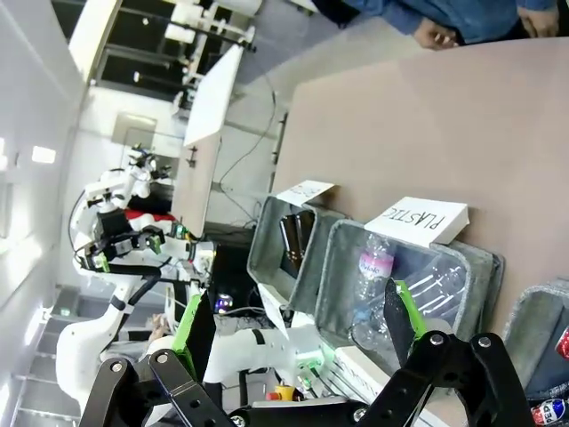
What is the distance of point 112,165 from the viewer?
5.347 metres

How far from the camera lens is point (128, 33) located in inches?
192.06

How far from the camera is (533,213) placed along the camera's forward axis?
335mm

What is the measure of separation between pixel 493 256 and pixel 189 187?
208.0 cm

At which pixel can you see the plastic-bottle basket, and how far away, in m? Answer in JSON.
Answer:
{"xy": [338, 258], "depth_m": 0.569}

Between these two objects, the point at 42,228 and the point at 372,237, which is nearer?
the point at 372,237

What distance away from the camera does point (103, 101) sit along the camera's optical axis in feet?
16.732

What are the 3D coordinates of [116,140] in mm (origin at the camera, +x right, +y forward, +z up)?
(-3208, 5330, 1456)

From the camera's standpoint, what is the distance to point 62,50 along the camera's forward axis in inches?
122.67

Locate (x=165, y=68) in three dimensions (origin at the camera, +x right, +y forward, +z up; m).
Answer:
(-2.353, 5.458, 2.905)

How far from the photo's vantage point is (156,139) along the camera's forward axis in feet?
18.677

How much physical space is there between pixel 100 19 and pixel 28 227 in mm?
3835

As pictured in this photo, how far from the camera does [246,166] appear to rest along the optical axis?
270.1 cm

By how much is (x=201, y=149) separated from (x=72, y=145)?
4.484m

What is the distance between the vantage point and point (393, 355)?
0.489m

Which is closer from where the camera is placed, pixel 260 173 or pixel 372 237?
pixel 372 237

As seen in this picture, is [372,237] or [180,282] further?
[180,282]

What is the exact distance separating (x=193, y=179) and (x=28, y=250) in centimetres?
306.9
